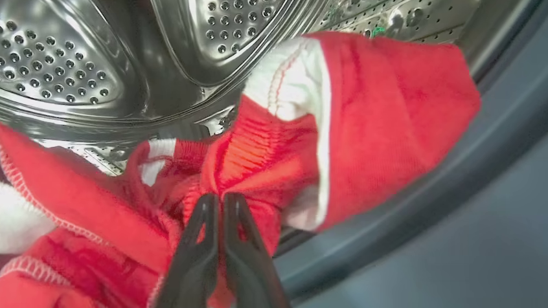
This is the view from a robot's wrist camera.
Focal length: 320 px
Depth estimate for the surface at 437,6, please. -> Maybe 284 mm.
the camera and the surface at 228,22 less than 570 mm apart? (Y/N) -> Y.
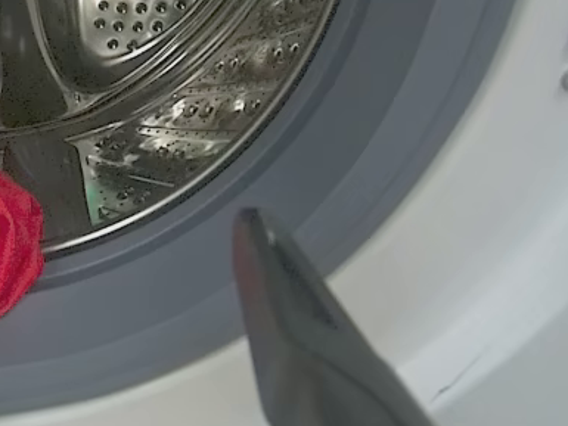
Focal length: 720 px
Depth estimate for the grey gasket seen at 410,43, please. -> Maybe 236 mm.
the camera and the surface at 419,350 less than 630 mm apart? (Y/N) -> Y.
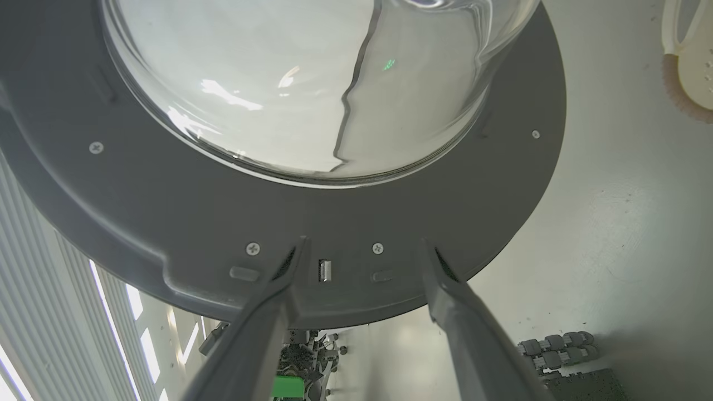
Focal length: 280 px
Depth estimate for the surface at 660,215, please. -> Maybe 404 mm.
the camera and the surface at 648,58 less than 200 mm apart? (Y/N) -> N.
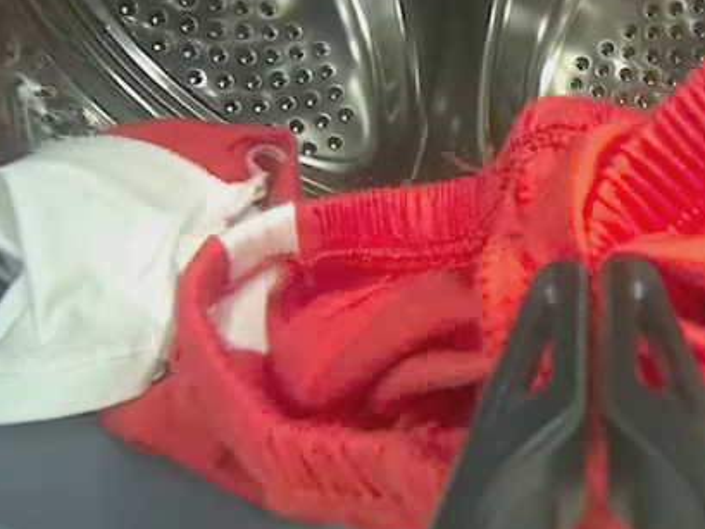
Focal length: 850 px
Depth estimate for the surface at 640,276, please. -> Maybe 94 mm.
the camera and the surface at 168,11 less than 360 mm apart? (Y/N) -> N.
